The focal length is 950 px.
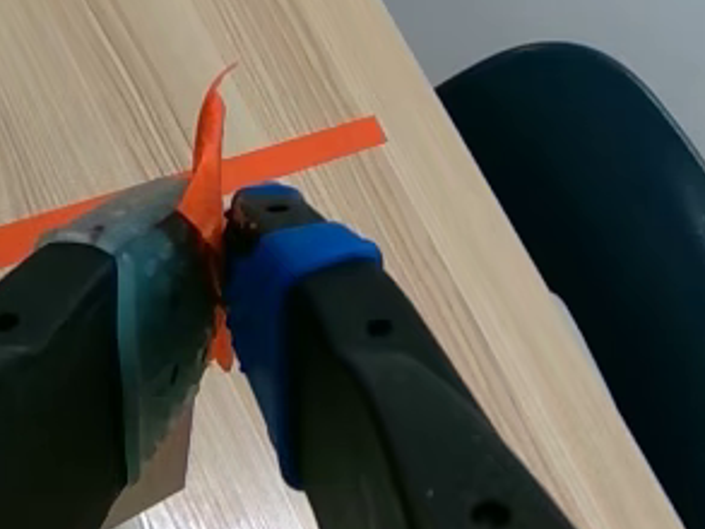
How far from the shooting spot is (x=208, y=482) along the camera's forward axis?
45.1cm

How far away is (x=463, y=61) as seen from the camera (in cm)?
130.8

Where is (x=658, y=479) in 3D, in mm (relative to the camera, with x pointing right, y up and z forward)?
(203, -143, 645)

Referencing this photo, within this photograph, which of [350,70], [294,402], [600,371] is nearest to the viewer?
[294,402]

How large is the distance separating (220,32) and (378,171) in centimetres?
12.8

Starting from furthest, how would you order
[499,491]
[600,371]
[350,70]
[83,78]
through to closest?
[600,371]
[350,70]
[83,78]
[499,491]

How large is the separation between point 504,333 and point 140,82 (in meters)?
0.266

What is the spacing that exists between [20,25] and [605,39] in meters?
0.935

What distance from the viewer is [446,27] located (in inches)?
49.12

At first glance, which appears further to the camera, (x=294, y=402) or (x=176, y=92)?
(x=176, y=92)

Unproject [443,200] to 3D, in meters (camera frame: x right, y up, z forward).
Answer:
(0.058, 0.041, 0.605)

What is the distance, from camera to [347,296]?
9.8cm

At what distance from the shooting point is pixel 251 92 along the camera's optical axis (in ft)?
1.805

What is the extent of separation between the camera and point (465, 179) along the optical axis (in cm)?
62.2

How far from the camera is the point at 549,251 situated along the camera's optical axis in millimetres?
651

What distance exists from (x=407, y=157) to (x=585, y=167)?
124 millimetres

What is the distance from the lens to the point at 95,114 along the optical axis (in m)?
0.487

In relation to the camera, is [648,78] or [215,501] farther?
[648,78]

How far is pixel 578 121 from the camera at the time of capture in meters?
0.630

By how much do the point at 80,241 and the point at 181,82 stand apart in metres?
0.437

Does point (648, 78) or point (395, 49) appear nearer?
point (395, 49)

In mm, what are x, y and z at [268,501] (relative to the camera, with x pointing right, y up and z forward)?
(-41, -115, 465)

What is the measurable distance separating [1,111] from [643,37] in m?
0.983
